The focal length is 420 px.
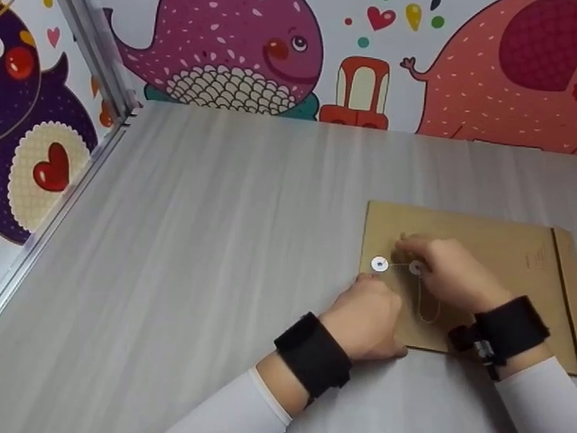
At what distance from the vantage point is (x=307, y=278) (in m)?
0.61

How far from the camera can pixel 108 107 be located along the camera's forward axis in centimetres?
86.7

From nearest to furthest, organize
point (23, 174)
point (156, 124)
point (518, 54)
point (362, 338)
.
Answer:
point (362, 338) < point (518, 54) < point (23, 174) < point (156, 124)

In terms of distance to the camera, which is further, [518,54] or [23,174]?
[23,174]

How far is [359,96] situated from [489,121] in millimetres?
247

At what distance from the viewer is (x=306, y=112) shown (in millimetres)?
812

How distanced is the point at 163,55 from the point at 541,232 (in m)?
0.73

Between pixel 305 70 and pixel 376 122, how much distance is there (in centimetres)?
16.9

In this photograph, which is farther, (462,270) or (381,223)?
(381,223)

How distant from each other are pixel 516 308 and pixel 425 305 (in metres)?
0.15

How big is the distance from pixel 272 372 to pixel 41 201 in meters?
0.54

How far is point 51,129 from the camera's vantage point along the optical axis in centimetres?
74.1

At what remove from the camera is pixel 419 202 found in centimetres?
68.7

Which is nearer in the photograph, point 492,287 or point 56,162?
point 492,287

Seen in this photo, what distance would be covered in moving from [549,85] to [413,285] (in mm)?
423

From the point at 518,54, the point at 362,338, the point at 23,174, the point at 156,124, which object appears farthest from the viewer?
the point at 156,124

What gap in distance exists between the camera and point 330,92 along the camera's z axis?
76.5cm

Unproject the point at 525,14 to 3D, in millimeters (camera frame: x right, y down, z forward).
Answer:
(359, -305, 578)

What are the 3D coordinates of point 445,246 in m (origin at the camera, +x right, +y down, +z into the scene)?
(0.200, 0.039, 0.513)

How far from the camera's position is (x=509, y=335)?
0.44 meters

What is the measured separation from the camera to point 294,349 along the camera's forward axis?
44.3 centimetres

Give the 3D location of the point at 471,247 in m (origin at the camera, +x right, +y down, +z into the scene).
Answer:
(0.286, 0.049, 0.620)

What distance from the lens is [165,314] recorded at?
1.948 feet
